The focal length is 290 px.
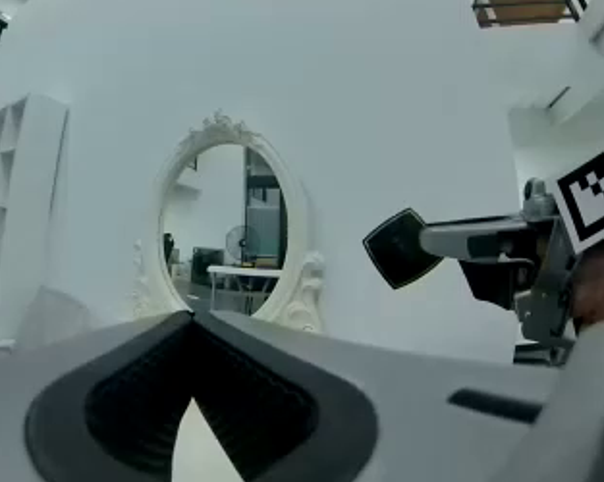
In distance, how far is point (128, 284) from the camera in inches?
38.72

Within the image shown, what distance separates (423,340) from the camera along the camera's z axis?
2.559ft

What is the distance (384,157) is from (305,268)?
0.364m

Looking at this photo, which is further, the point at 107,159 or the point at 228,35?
the point at 107,159

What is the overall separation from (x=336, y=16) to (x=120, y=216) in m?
1.105

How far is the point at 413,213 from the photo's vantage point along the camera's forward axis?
33.2 centimetres

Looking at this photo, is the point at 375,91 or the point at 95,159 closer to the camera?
the point at 375,91

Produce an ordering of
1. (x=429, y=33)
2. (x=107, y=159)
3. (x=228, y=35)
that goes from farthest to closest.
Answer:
(x=107, y=159)
(x=228, y=35)
(x=429, y=33)

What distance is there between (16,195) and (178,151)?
944 millimetres

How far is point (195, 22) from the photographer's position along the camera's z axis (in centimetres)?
95.1

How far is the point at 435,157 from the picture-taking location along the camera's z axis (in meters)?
0.779

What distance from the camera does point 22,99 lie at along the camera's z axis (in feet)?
2.988

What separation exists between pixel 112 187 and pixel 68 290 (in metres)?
0.555

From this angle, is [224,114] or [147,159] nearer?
[224,114]

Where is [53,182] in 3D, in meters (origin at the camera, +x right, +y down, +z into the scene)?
(-1.271, -0.260, 1.114)

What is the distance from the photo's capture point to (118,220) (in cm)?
100.5

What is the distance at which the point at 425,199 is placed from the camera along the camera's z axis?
786 mm

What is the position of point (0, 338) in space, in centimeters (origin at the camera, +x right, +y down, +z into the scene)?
(-133.8, 58.3, 90.5)

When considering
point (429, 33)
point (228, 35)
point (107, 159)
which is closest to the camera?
point (429, 33)

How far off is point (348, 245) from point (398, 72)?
0.512 meters

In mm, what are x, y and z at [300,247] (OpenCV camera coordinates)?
(-5, 18, 810)

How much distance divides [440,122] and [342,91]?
28.8 centimetres

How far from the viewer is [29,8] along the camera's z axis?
4.794 ft
